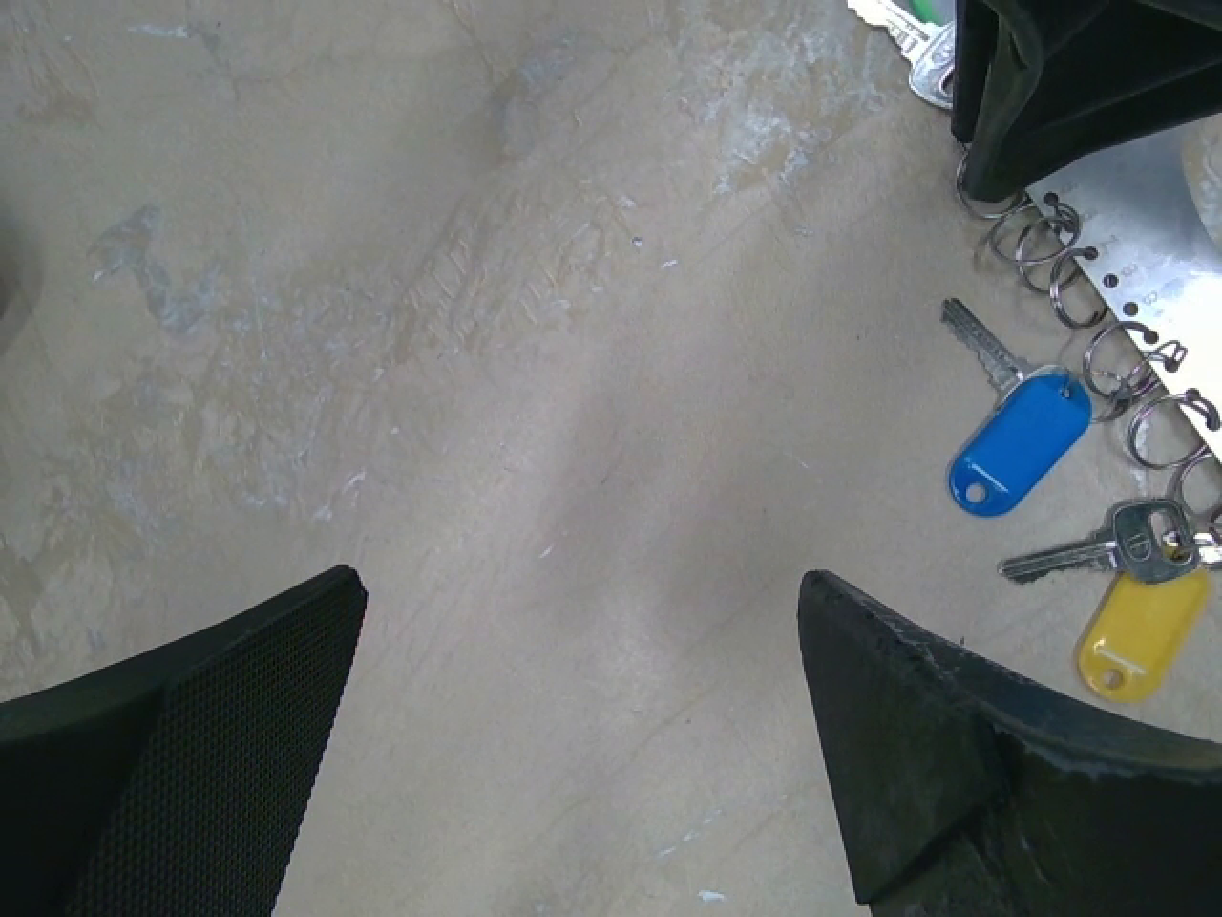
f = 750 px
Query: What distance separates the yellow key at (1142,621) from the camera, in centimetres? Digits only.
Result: 21.6
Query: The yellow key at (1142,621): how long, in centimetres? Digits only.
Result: 3.8
